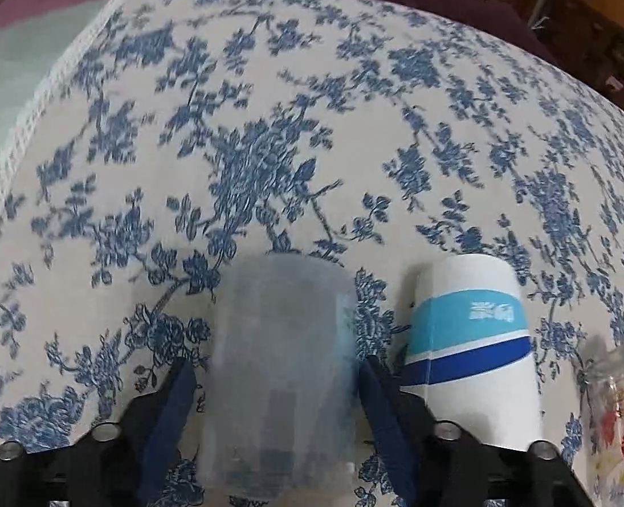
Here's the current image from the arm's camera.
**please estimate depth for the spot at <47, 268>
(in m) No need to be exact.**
Maybe 0.15m.

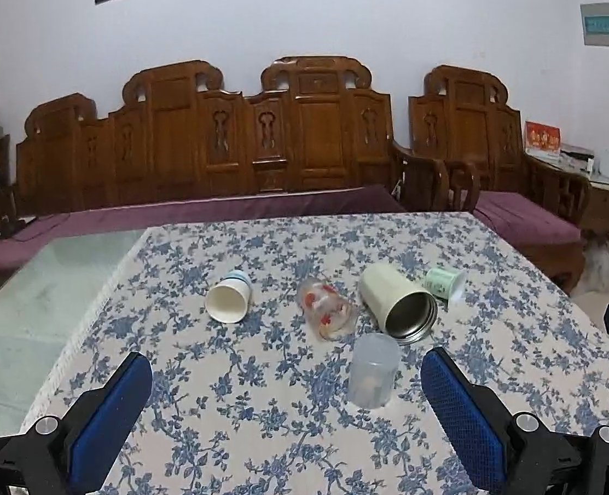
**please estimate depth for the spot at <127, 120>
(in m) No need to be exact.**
Maybe 1.44m.

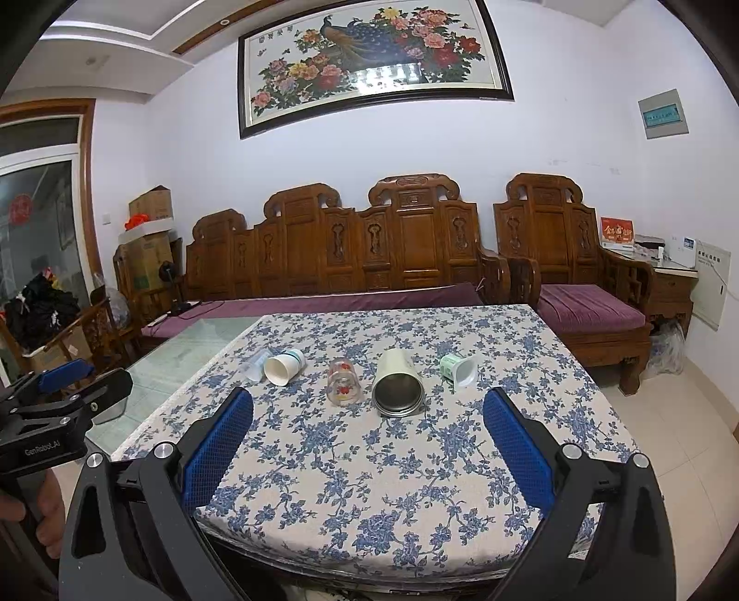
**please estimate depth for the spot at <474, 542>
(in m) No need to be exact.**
Maybe 0.24m.

